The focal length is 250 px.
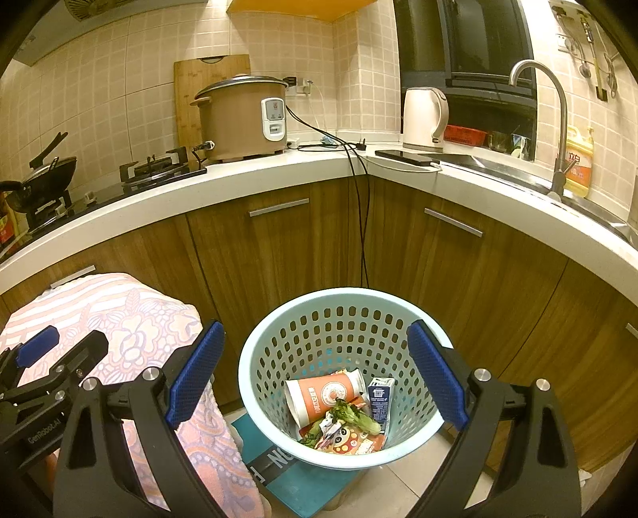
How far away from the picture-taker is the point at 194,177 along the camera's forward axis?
1.468ft

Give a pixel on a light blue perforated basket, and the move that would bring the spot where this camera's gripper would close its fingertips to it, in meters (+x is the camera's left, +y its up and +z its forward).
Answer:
[343,303], offset (-0.039, -0.033, 0.253)

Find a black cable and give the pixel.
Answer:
(361, 215)

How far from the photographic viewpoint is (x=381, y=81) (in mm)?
890

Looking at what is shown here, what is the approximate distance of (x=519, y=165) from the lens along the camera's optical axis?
619mm

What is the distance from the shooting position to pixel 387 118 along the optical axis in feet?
3.284

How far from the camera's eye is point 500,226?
1.114ft

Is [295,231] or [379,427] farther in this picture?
[295,231]

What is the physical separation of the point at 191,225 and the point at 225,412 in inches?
25.24

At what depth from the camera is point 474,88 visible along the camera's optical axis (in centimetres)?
67.6

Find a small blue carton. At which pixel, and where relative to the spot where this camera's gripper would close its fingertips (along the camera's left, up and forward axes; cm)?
(379, 397), offset (-9.7, -18.4, 21.2)

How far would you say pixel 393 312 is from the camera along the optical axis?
0.357 meters

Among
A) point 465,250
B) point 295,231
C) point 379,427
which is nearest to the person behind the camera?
point 379,427

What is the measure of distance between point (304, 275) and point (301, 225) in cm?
14.4

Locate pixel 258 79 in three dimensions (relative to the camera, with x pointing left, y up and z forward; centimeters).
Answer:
(14.9, 45.2, 48.3)

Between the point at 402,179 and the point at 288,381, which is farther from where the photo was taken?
the point at 402,179

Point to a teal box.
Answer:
[287, 474]

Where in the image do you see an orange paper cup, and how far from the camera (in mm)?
(323, 395), 347 mm

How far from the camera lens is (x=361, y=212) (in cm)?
57.7

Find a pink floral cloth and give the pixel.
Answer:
(132,315)

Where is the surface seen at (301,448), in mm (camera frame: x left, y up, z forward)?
(16, -175, 177)

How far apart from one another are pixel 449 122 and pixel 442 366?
115.1 centimetres

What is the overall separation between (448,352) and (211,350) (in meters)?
0.095
